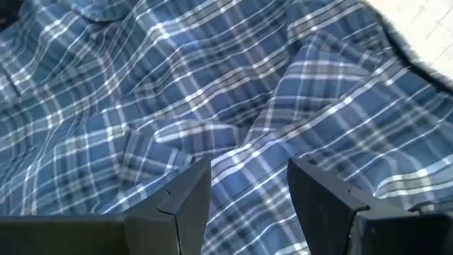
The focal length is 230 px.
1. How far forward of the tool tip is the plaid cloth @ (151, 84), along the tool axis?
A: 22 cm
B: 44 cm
A
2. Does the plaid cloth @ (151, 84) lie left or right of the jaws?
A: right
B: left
B
